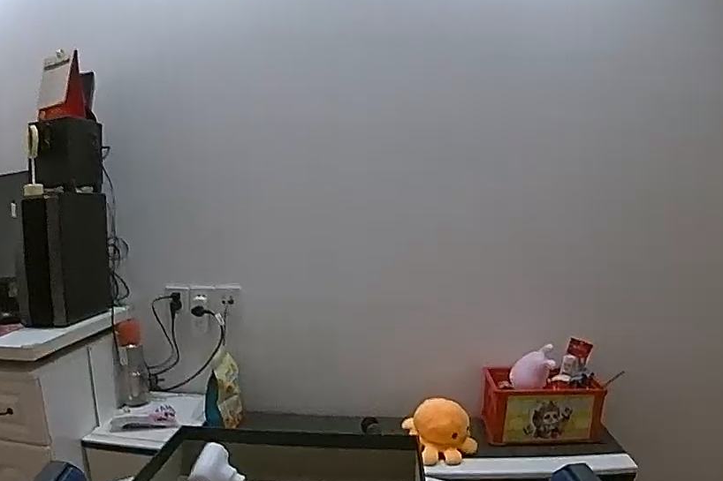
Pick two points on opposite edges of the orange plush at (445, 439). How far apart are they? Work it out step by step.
True span ≈ 18.6 cm
Edges: (423, 399), (459, 463)
Apparent span = sqrt((459 - 423)^2 + (463 - 399)^2) = 73 px
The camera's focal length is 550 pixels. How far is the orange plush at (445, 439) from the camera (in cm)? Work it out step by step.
Depth = focal length * true span / apparent span = 550 * 18.6 / 73 = 140.1 cm
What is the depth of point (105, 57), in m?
1.554
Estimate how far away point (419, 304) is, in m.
1.554
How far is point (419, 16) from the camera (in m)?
1.408
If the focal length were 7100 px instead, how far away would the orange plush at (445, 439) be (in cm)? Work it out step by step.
Depth = focal length * true span / apparent span = 7100 * 18.6 / 73 = 1809.0 cm
